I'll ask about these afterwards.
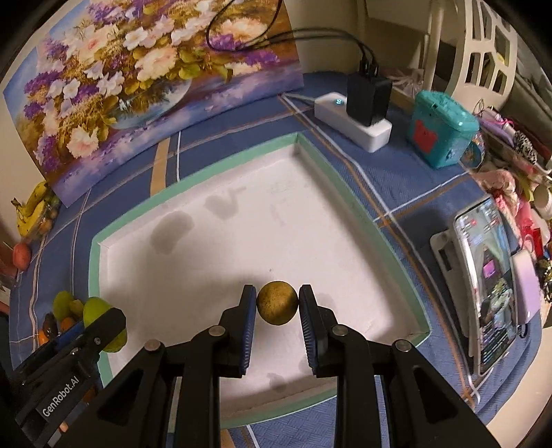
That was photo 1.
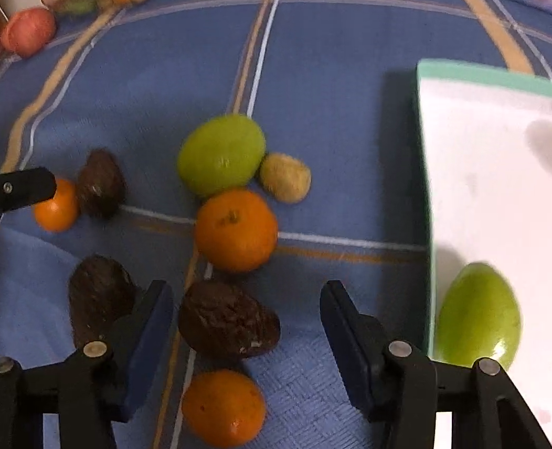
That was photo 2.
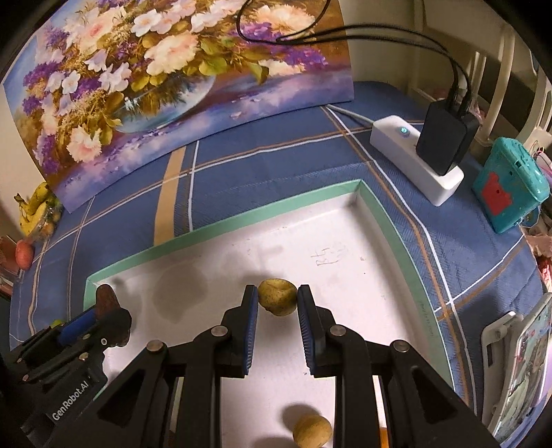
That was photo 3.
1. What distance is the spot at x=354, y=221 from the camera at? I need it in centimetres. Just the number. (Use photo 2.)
15.8
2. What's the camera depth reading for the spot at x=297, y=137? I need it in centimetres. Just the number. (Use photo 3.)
23.8
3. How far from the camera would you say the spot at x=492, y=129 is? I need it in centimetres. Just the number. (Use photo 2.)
16.2
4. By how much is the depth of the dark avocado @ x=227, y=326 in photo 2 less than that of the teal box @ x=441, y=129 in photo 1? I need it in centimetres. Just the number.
3.9
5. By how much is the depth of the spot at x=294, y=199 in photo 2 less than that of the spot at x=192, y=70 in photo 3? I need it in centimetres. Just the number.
3.6
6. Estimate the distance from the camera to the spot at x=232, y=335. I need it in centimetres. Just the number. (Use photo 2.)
12.5
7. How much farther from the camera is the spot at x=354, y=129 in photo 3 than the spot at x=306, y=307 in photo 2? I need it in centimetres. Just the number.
8.7
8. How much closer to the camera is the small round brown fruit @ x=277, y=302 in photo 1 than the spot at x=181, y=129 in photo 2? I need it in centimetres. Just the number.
8.3
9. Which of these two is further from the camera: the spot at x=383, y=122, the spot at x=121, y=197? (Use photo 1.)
spot at x=121, y=197
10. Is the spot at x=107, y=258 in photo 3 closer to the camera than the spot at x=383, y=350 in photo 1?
No.
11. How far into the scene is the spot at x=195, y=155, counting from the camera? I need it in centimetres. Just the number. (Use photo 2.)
15.0
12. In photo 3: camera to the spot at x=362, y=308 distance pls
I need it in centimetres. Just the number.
13.5
